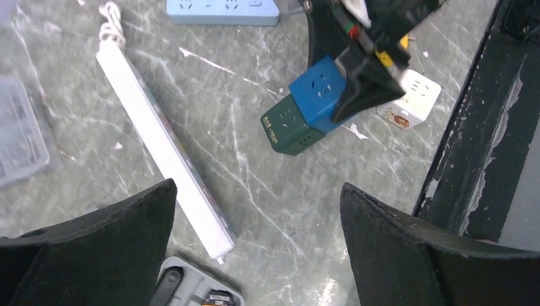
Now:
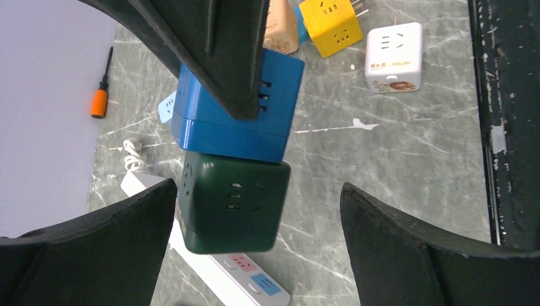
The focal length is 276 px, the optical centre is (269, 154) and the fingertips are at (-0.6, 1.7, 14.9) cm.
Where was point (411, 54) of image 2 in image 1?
[426, 106]
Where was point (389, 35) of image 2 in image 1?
[420, 82]
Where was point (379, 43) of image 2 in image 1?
[412, 83]
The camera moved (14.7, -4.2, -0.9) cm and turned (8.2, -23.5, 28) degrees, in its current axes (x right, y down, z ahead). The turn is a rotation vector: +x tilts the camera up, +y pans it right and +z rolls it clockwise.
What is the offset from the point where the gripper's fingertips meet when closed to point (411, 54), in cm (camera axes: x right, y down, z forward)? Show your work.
Same point in image 1: (426, 106)
Lens distortion: small
Without the rotation = (426, 106) rotated by (-8.2, 23.5, -28) degrees = (562, 11)
Shift in x = 562 − 411 = 151 px
Pixels from centre = 562 − 269 = 293 px
Depth = (focal length × move right − pixels from centre × move ahead) / shift = (276 × 14.7 − 293 × (-0.9)) / 151 = (4057.2 − (-263.7)) / 151 = 4320.9 / 151 = 28.6 cm
Right of the camera ≈ 14.9 cm
Down from the camera ≈ -10.5 cm
From the fingertips = (right, down, depth) − fingertips = (14.9, -10.5, 28.6) − (-0.6, 1.7, 14.9) = (15.5, -12.2, 13.7) cm
Between the fingers? no
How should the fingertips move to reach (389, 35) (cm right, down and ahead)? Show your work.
Same point in image 1: (420, 82)
Lens distortion: small
Without the rotation = (420, 82) rotated by (-8.2, 23.5, -28) degrees = (533, -8)
Shift in x = 533 − 389 = 144 px
Pixels from centre = 533 − 269 = 264 px
Depth = (focal length × move right − pixels from centre × move ahead) / shift = (276 × 14.7 − 264 × (-0.9)) / 144 = (4057.2 − (-237.6)) / 144 = 4294.8 / 144 = 29.8 cm
Right of the camera ≈ 13.2 cm
Down from the camera ≈ -13.1 cm
From the fingertips = (right, down, depth) − fingertips = (13.2, -13.1, 29.8) − (-0.6, 1.7, 14.9) = (13.8, -14.8, 14.9) cm
Between the fingers? no
